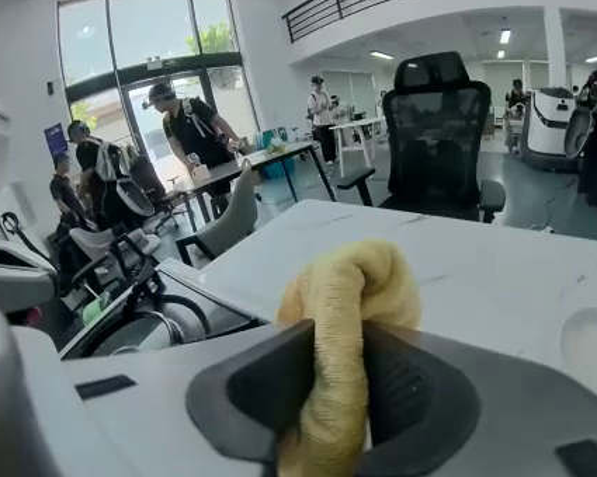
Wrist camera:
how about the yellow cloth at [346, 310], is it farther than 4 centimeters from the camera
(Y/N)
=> Y
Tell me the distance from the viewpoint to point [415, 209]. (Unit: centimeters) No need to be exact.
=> 93 centimeters
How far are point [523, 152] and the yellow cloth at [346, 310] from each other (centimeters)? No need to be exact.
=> 368 centimeters
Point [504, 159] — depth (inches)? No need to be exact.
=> 82 inches
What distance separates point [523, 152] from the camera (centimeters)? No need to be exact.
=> 177 centimeters
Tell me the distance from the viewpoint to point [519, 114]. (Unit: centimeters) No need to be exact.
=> 189 centimeters
